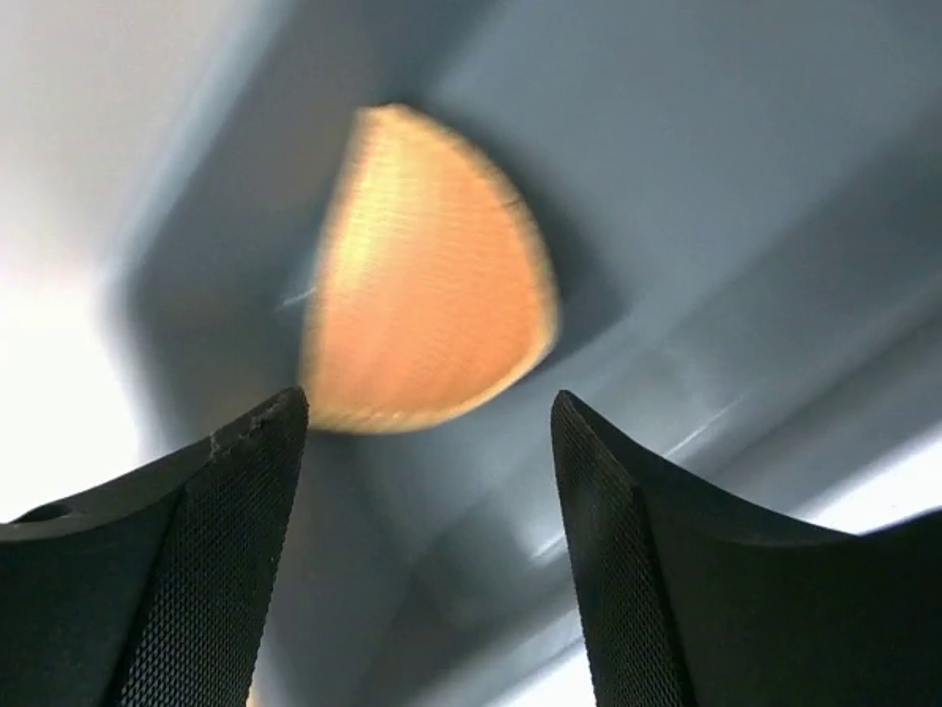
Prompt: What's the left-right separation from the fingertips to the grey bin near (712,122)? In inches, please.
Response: right 5.9 inches

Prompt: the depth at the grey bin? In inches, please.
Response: about 13.4 inches

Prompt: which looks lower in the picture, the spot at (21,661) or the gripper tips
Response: the spot at (21,661)

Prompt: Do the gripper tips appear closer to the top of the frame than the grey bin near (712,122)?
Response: no

